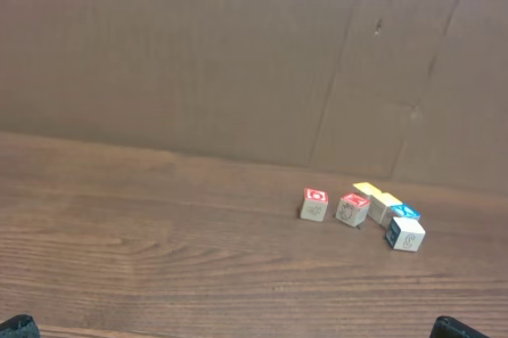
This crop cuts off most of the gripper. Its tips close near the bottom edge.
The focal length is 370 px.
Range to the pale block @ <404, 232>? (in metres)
0.435
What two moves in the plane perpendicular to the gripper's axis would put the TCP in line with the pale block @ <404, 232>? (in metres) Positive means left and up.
(-0.209, -0.148)
